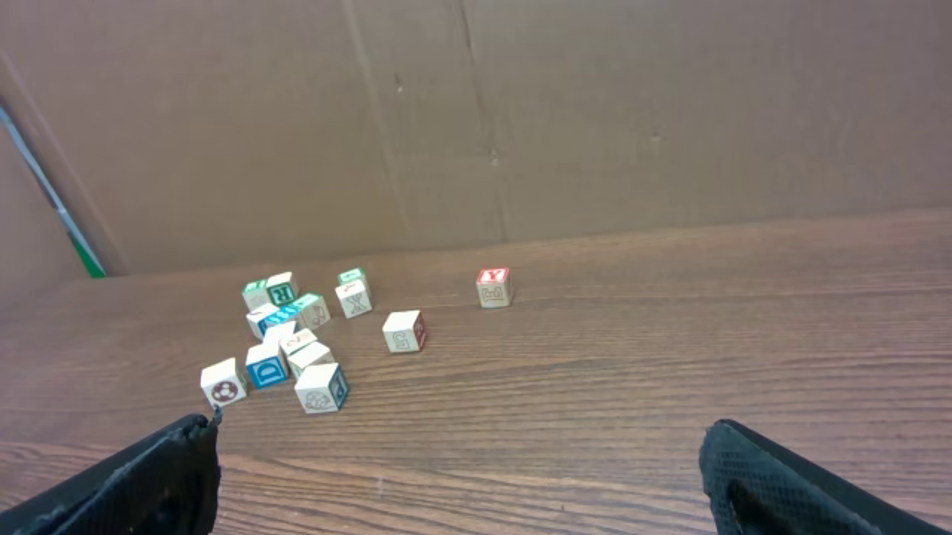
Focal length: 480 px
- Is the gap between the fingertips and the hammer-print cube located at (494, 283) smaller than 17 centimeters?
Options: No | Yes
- No
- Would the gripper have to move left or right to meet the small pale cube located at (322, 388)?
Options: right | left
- left
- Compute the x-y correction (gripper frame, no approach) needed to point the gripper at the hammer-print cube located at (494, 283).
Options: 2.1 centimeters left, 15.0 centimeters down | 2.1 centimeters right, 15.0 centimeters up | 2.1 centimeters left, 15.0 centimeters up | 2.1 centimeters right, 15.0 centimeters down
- 2.1 centimeters right, 15.0 centimeters down
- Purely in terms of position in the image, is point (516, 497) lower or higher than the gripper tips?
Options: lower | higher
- lower
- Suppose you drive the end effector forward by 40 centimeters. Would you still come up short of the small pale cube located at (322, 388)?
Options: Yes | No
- No
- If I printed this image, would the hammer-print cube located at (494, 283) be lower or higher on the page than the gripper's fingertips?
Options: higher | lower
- higher
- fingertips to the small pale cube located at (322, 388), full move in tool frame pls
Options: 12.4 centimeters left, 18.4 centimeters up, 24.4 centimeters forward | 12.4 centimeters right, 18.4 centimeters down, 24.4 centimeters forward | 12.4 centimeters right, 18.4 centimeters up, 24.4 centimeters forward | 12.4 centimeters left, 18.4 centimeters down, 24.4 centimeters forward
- 12.4 centimeters left, 18.4 centimeters down, 24.4 centimeters forward
